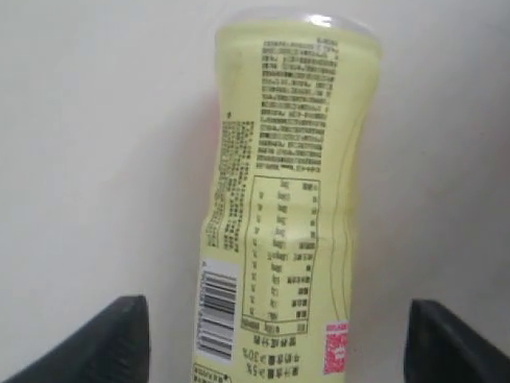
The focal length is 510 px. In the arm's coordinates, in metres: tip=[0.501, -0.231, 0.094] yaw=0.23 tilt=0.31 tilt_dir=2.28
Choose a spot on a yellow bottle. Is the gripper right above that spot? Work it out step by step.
Yellow bottle: at (280, 234)
Where the gripper would land: (306, 277)
Gap right in the picture ≈ -0.009 m
Gap up in the picture ≈ 0.014 m
Picture right, in the arm's axes = (cos(yaw), sin(yaw)) = (cos(0.23), sin(0.23)) = (0.974, 0.228)
Picture up, in the arm's axes = (-sin(yaw), cos(yaw)) = (-0.228, 0.974)
Move = gap right * picture right + gap up * picture up = -0.009 * (0.974, 0.228) + 0.014 * (-0.228, 0.974) = (-0.012, 0.012) m
Goal = tip + move = (0.501, -0.231) + (-0.012, 0.012) = (0.489, -0.219) m
Distance to move = sqrt((-0.012)^2 + 0.012^2) = 0.017 m
Lined up (within 0.02 m)? 0.017 < 0.02, so yes
